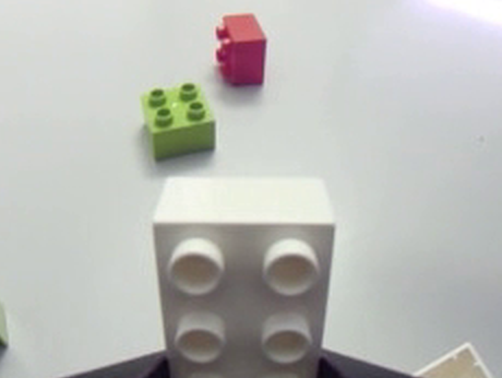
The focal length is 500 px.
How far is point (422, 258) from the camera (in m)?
0.212
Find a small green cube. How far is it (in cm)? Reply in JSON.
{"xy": [177, 110], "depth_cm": 23.8}
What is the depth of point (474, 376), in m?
0.136
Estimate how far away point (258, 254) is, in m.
0.093
